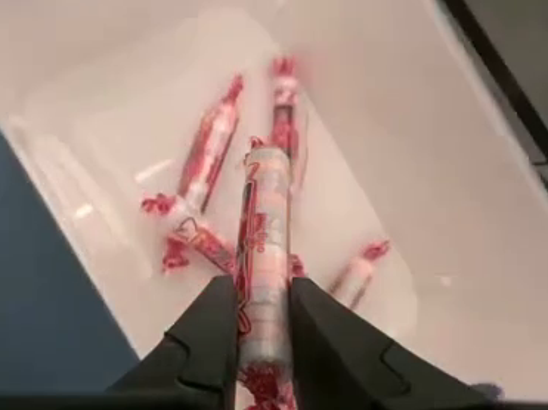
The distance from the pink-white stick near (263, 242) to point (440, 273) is 125 millimeters.
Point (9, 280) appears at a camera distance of 175 millimeters.
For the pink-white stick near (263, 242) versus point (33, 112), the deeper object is point (33, 112).
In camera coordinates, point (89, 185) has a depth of 190 millimeters.
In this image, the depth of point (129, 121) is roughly 201 millimeters.
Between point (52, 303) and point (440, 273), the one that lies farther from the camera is point (440, 273).
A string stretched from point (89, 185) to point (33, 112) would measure 37 millimeters.
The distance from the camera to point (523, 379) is 172 millimeters.
